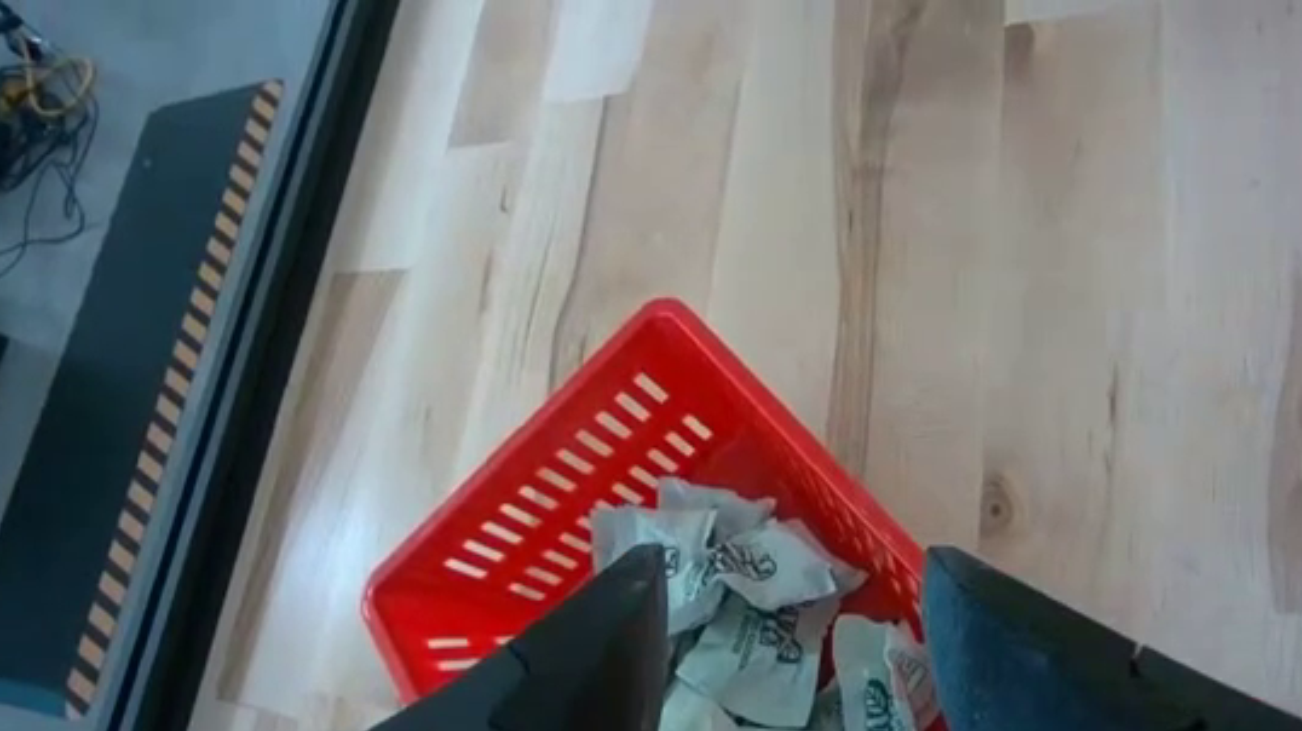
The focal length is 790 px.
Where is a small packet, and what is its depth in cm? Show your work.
Position in the image: (753, 662)
Edges: (701, 636), (818, 667)
Size in pixels = √((818 − 701)² + (667 − 636)²) = 121 px
Actual size ≈ 2.8 cm
Depth = focal length × actual size / size in pixels = 790 × 2.8 / 121 = 18.3 cm
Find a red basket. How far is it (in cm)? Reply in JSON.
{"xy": [661, 410], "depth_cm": 21.2}
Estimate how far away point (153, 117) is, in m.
2.08
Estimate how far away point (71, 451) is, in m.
1.78
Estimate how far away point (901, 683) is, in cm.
17.8
